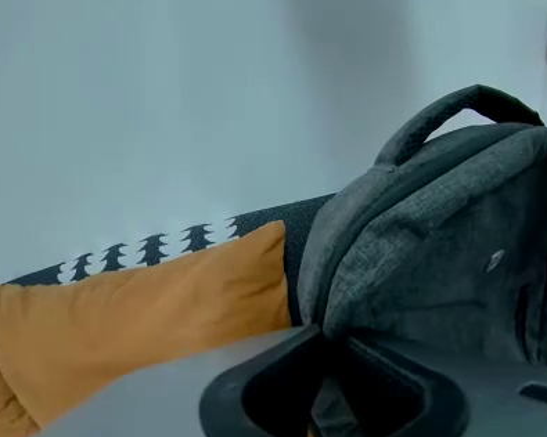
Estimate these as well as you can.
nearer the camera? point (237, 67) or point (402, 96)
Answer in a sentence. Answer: In the comparison between point (237, 67) and point (402, 96), the closer to the camera is point (237, 67).
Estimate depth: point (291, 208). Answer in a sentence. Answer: By my estimate, point (291, 208) is 309 millimetres from the camera.
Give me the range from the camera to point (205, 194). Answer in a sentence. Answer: Relative to the camera, point (205, 194) sits at a depth of 299 millimetres.
